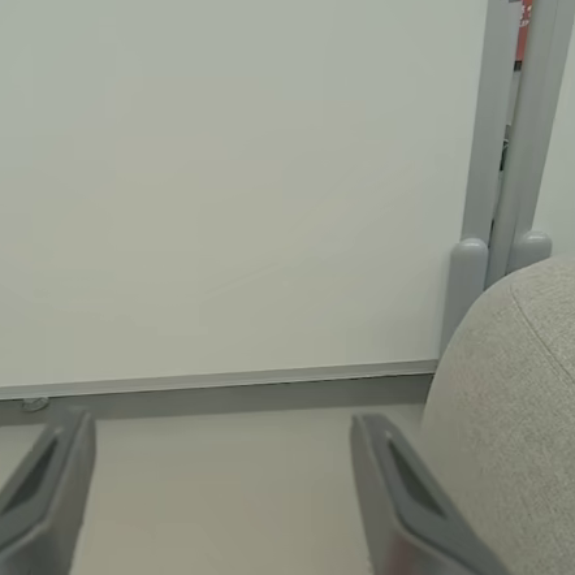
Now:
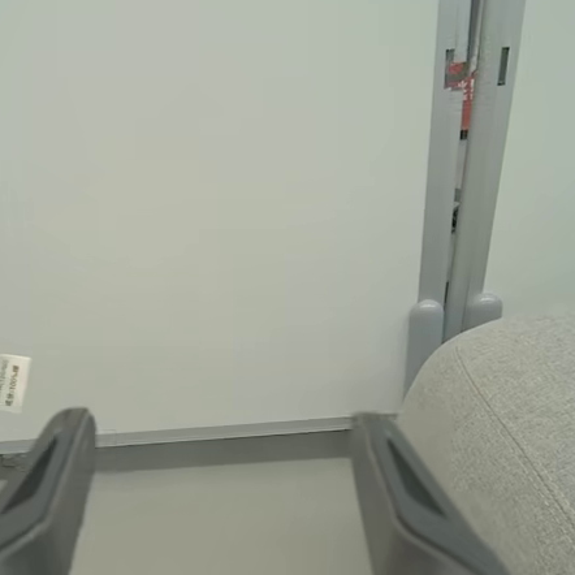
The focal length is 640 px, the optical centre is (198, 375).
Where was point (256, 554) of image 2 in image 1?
[282, 504]
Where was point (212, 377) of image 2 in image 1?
[238, 321]
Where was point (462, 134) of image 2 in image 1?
[516, 65]
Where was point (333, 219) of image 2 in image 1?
[372, 148]
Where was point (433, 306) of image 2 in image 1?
[477, 245]
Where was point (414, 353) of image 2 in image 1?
[455, 293]
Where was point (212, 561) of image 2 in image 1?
[236, 510]
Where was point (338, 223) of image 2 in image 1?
[377, 153]
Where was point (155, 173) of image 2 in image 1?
[179, 98]
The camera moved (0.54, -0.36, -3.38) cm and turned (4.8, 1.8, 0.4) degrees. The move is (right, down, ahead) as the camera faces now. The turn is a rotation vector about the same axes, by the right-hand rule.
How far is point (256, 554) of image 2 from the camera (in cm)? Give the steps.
Match in image 1: (282, 504)
Lens distortion: small
Without the rotation = (282, 504) rotated by (-4.8, -1.8, -0.4) degrees = (264, 560)
Parallax in x = 264 − 256 = 8 px, too small to triangulate
Depth ≈ 74.1 cm
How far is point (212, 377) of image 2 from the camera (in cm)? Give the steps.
Match in image 1: (238, 321)
Lens distortion: small
Without the rotation = (238, 321) rotated by (-4.8, -1.8, -0.4) degrees = (218, 375)
Parallax in x = 218 − 212 = 6 px, too small to triangulate
Depth ≈ 80.4 cm
